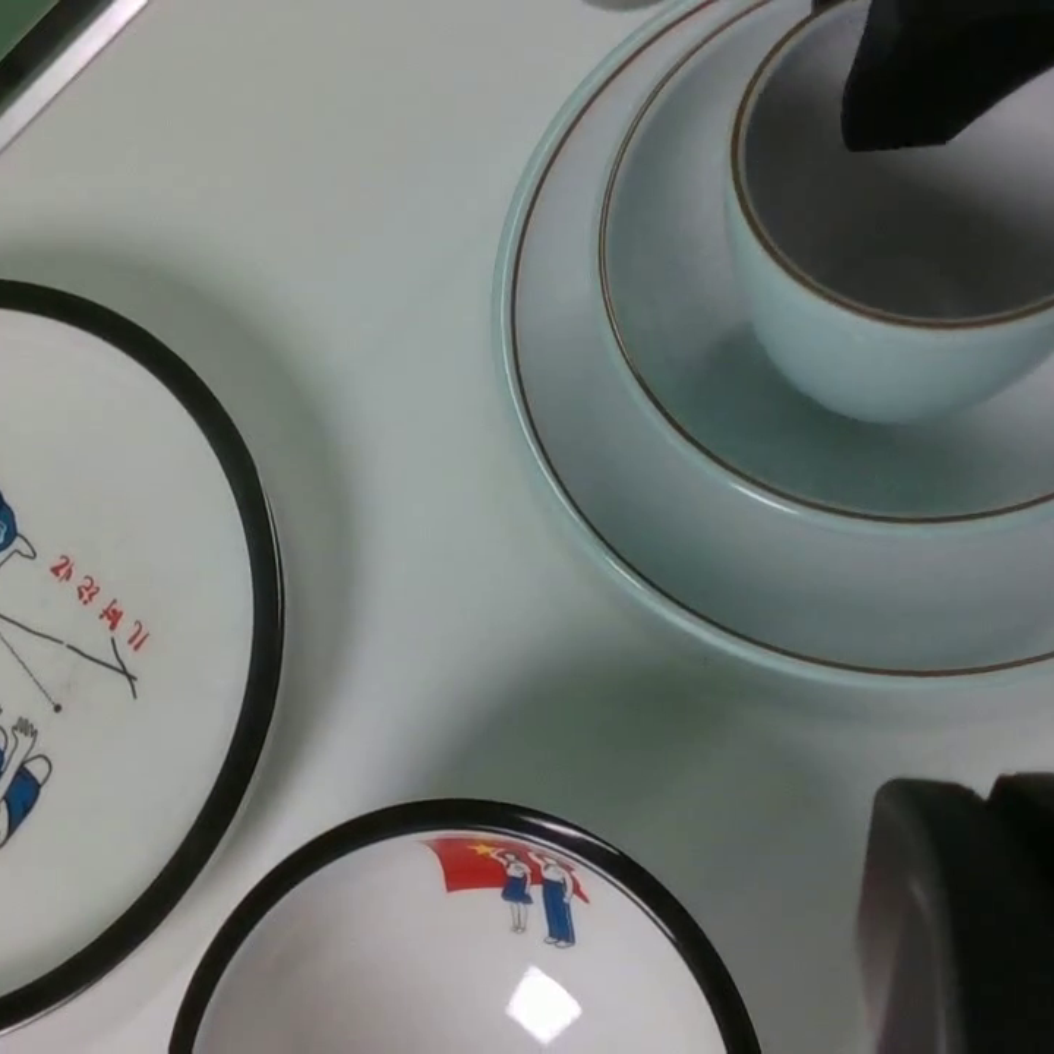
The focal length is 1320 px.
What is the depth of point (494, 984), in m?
0.290
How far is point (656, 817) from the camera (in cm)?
30.6
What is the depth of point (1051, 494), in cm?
29.7
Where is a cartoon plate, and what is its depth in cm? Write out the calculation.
Location: (457, 931)
Opposite edges: (223, 926), (696, 926)
Apparent span = 696 − 223 = 473 px
Actual span ≈ 9.4 cm
Distance from the camera = focal length × actual span ÷ apparent span = 1320 × 9.4 ÷ 473 = 26.2 cm
